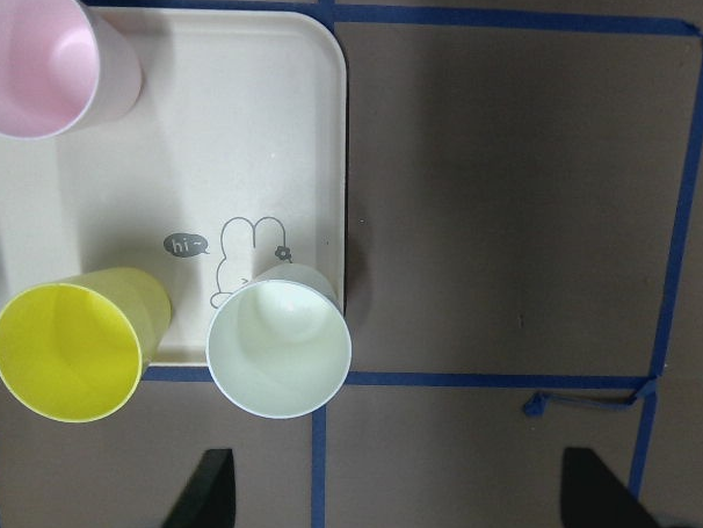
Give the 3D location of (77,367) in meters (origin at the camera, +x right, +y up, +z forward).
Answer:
(-0.164, -0.062, 0.324)

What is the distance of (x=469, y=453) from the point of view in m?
0.40

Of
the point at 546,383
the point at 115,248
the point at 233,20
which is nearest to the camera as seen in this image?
the point at 233,20

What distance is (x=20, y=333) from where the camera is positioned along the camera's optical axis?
292 millimetres

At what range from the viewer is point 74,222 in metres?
0.35

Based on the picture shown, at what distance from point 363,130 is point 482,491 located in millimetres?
279

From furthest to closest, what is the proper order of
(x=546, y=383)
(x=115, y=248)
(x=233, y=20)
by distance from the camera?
(x=546, y=383), (x=115, y=248), (x=233, y=20)

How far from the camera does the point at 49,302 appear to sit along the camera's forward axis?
1.010ft

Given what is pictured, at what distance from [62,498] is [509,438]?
33.3 centimetres

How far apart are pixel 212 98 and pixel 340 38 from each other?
0.09 metres

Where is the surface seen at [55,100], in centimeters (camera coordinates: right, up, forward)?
(-17.0, 9.4, 31.2)

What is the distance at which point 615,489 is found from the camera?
0.393 ft

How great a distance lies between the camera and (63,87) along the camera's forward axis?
1.046ft

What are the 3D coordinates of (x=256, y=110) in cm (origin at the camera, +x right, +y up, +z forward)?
(-5.8, 9.5, 33.5)

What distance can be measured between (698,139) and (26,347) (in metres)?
0.42

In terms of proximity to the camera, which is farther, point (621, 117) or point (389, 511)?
point (389, 511)

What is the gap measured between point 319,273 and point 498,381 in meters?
0.15

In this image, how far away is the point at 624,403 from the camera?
1.270ft

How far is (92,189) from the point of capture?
0.34 m

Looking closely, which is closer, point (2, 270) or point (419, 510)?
point (2, 270)

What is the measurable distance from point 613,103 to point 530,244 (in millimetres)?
101

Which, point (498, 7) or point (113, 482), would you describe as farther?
point (113, 482)

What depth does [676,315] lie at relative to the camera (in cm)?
37.2
